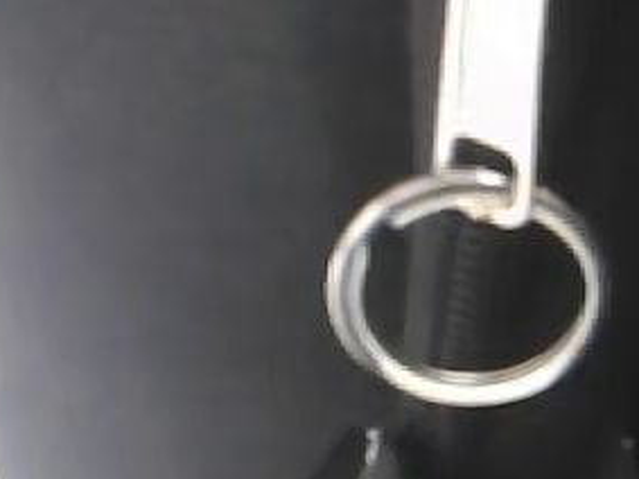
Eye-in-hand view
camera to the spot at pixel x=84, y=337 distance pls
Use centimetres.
15.7 centimetres
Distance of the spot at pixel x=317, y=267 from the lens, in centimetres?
13.6 centimetres
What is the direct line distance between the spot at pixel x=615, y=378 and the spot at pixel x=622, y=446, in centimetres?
0.7 centimetres
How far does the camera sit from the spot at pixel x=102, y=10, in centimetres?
14.1 centimetres
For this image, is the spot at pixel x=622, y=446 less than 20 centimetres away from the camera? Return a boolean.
true
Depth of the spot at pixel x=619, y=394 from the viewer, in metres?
0.113 metres
